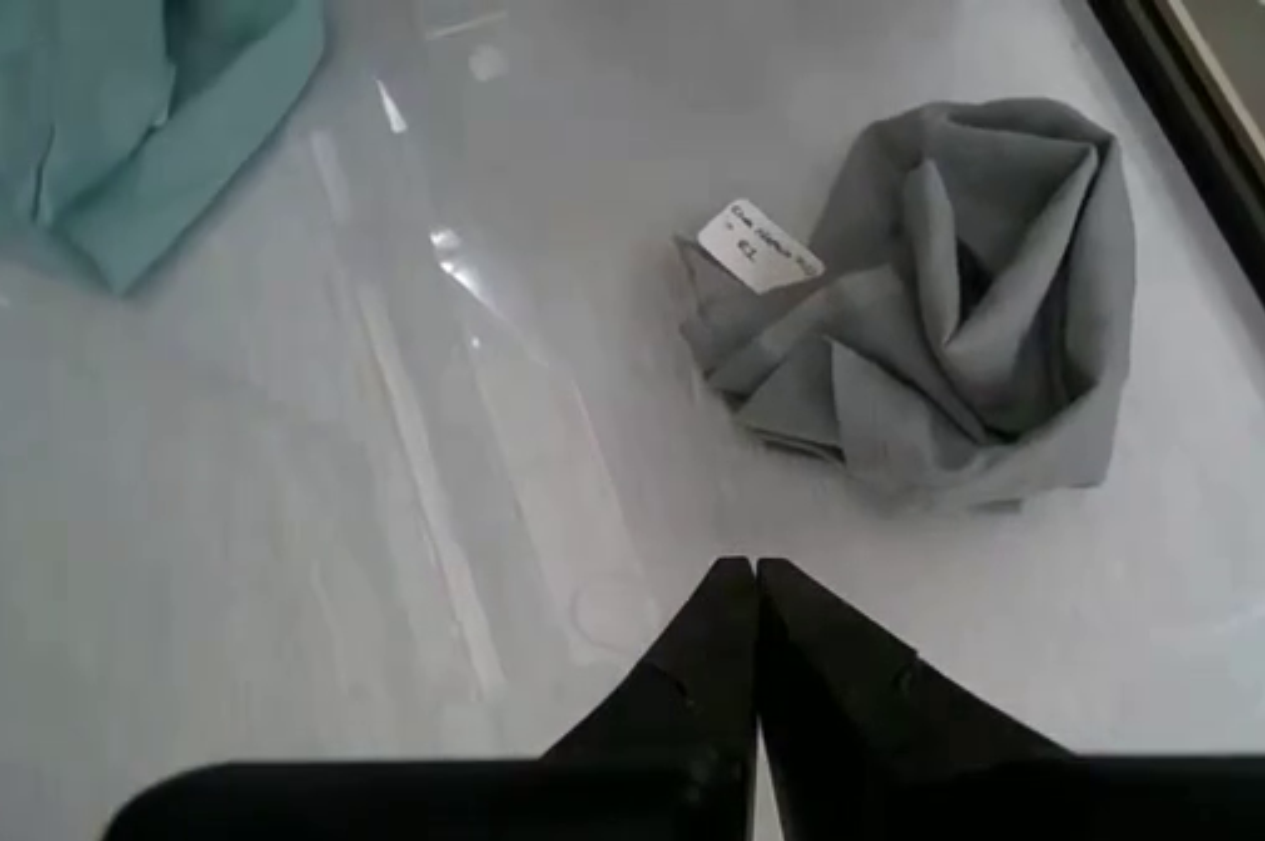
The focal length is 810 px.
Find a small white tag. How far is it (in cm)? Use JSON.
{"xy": [765, 259], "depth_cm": 35.0}
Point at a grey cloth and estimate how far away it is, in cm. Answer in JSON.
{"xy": [928, 366], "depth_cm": 29.5}
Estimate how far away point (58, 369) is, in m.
0.352
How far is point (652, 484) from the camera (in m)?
0.340
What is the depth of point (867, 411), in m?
0.284
